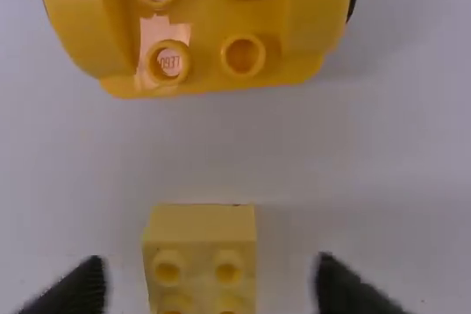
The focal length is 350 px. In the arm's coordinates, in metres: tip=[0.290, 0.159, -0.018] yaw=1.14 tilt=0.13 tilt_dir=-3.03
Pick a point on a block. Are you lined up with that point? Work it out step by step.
Block: at (199, 247)
Going straight down, the gripper lands at: (209, 273)
Error right in the image ≈ -0.002 m
Error up in the image ≈ 0.010 m
Image right, in the arm's axes = (cos(yaw), sin(yaw)) = (cos(1.14), sin(1.14)) = (0.418, 0.909)
Image up, in the arm's axes = (-sin(yaw), cos(yaw)) = (-0.909, 0.418)
Move = error right * image right + error up * image up = -0.002 * (0.418, 0.909) + 0.010 * (-0.909, 0.418) = (-0.010, 0.002) m
Target = tip + move = (0.290, 0.159) + (-0.010, 0.002) = (0.280, 0.161) m
Length of the move = sqrt((-0.010)^2 + 0.002^2) = 0.010 m
Lined up (within 0.02 m)? 0.010 < 0.02, so yes
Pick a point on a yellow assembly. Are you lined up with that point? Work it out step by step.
Yellow assembly: at (160, 13)
Going straight down, the gripper lands at: (209, 273)
Error right in the image ≈ -0.009 m
Error up in the image ≈ 0.067 m
Image right, in the arm's axes = (cos(yaw), sin(yaw)) = (cos(1.14), sin(1.14)) = (0.418, 0.909)
Image up, in the arm's axes = (-sin(yaw), cos(yaw)) = (-0.909, 0.418)
Move = error right * image right + error up * image up = -0.009 * (0.418, 0.909) + 0.067 * (-0.909, 0.418) = (-0.065, 0.020) m
Target = tip + move = (0.290, 0.159) + (-0.065, 0.020) = (0.225, 0.179) m
Length of the move = sqrt((-0.065)^2 + 0.020^2) = 0.068 m
Lined up (within 0.02 m)? 0.068 >= 0.02, so no
